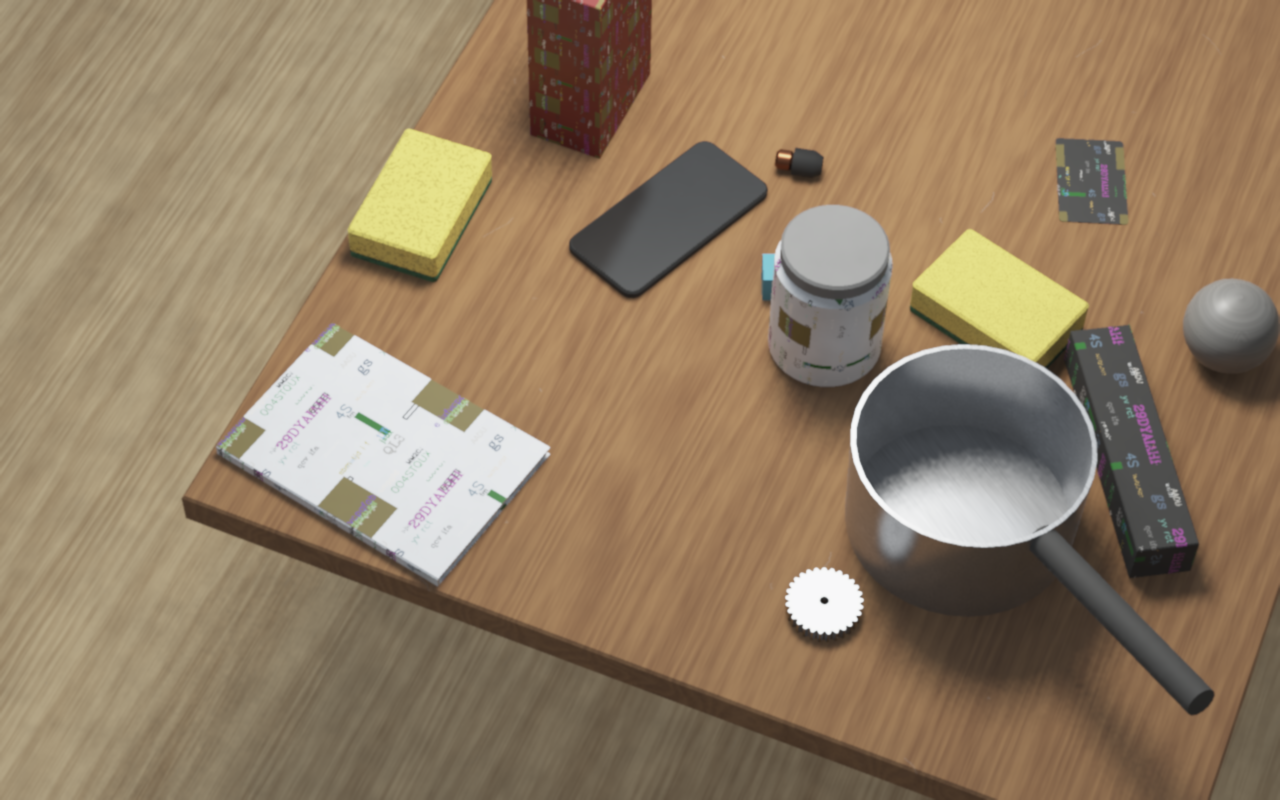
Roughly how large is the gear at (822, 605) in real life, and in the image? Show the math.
Real span ≈ 5.3 cm
Edge pixels: (785, 605), (861, 605)
Span in pixels = 861 − 785 = 76 px
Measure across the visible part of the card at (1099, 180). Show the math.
Real span ≈ 5.4 cm
Edge pixels: (1057, 183), (1125, 179)
Span in pixels = √((1125 − 1057)² + (183 − 179)²) = 68 px
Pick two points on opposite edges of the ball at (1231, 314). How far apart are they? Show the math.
Real span ≈ 6.9 cm
Edge pixels: (1231, 279), (1231, 373)
Span in pixels = 373 − 279 = 94 px
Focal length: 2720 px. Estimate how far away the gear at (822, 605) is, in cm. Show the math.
Depth = focal length × real span ÷ span in pixels = 2720 × 5.3 ÷ 76 = 189.7 cm
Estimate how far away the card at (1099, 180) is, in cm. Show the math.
Depth = focal length × real span ÷ span in pixels = 2720 × 5.4 ÷ 68 = 216.0 cm
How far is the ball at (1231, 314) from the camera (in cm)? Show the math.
Depth = focal length × real span ÷ span in pixels = 2720 × 6.9 ÷ 94 = 199.7 cm
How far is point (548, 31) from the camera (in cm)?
206.0
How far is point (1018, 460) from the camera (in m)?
1.986
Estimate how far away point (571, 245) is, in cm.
209.2
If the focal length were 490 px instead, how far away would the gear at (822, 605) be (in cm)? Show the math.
Depth = focal length × real span ÷ span in pixels = 490 × 5.3 ÷ 76 = 34.2 cm
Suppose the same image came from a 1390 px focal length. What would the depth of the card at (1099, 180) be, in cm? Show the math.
Depth = focal length × real span ÷ span in pixels = 1390 × 5.4 ÷ 68 = 110.4 cm
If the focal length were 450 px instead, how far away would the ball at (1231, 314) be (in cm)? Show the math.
Depth = focal length × real span ÷ span in pixels = 450 × 6.9 ÷ 94 = 33.0 cm
